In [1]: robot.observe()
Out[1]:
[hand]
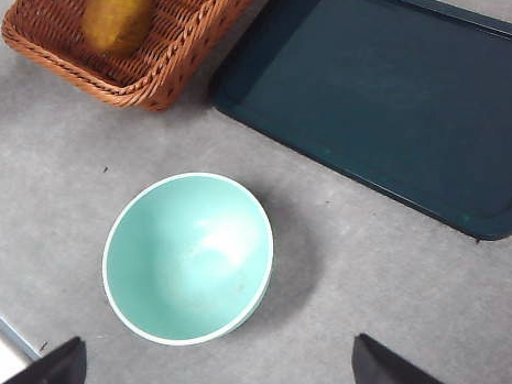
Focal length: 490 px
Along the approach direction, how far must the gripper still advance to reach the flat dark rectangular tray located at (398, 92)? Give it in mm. That'd be 293 mm.
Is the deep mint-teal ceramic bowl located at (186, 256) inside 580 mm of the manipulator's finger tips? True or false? True.
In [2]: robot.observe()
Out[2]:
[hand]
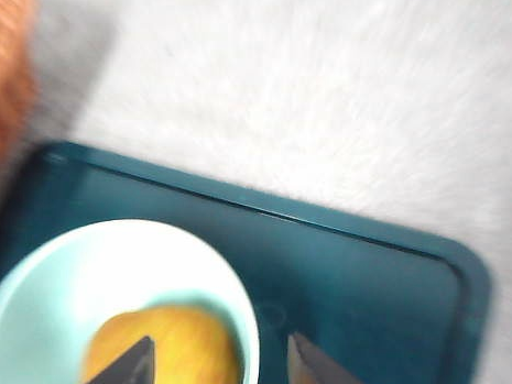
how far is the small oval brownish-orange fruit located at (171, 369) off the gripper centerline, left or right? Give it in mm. About 21 mm to the left.
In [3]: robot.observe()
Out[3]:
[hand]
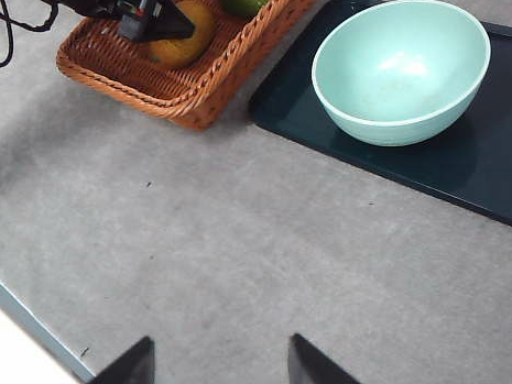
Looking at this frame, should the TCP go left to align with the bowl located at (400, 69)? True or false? False.
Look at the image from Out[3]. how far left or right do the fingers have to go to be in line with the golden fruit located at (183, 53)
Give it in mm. 34 mm to the left, approximately.
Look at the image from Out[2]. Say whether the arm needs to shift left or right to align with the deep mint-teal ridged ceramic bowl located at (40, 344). That's left.
